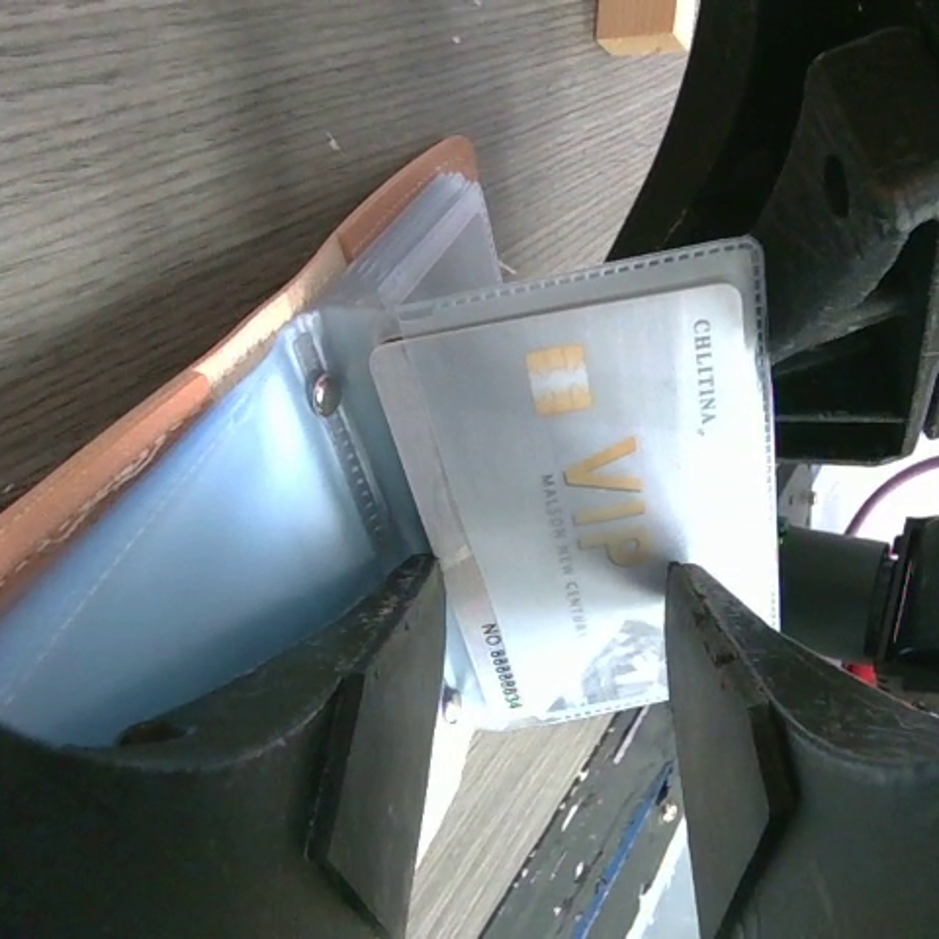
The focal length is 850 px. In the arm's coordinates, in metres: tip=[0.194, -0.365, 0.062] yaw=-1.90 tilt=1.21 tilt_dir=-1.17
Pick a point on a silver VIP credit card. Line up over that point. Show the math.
Silver VIP credit card: at (599, 450)
Spot straight below the gripper: (552, 576)
Gap right in the picture: about -0.008 m (measured in the arm's xy plane; from this camera angle, the point appears right of the landing spot)
Gap up in the picture: about 0.025 m
Picture right, in the arm's axes = (cos(yaw), sin(yaw)) = (cos(-1.90), sin(-1.90)) = (-0.323, -0.946)
Picture up, in the arm's axes = (-sin(yaw), cos(yaw)) = (0.946, -0.323)
Move = gap right * picture right + gap up * picture up = -0.008 * (-0.323, -0.946) + 0.025 * (0.946, -0.323) = (0.026, -0.001) m
New position = tip + move = (0.194, -0.365) + (0.026, -0.001) = (0.220, -0.366) m
Distance to move = sqrt(0.026^2 + (-0.001)^2) = 0.026 m
Lined up before moving (within 0.02 m)? 0.026 >= 0.02, so no
